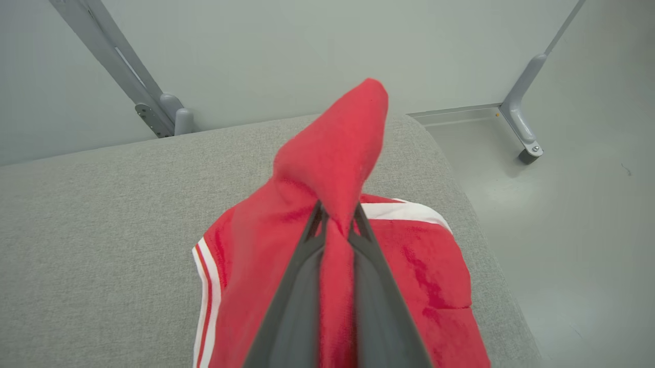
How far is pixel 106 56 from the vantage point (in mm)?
455

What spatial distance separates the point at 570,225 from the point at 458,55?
1.565ft

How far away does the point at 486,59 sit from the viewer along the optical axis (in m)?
0.600

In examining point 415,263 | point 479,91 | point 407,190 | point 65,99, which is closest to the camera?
point 415,263

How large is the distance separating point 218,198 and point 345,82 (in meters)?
0.443

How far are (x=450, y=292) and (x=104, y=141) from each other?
813 millimetres

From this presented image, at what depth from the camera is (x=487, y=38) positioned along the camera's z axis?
0.552 meters

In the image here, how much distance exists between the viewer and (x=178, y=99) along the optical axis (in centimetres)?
56.7

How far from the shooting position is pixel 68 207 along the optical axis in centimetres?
27.6

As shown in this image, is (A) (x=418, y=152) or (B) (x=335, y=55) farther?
(B) (x=335, y=55)

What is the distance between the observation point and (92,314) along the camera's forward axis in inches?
8.57

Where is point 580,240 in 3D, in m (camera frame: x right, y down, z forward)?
(0.575, 0.130, 0.549)

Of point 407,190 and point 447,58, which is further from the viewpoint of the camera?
point 447,58

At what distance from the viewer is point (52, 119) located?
0.539 m

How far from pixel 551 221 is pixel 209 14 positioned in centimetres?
83.9

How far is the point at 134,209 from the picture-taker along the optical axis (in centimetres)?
27.1

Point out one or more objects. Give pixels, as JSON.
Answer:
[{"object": "red garment", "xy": [328, 153]}]

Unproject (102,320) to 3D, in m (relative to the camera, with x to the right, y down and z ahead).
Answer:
(-0.203, 0.123, 0.216)
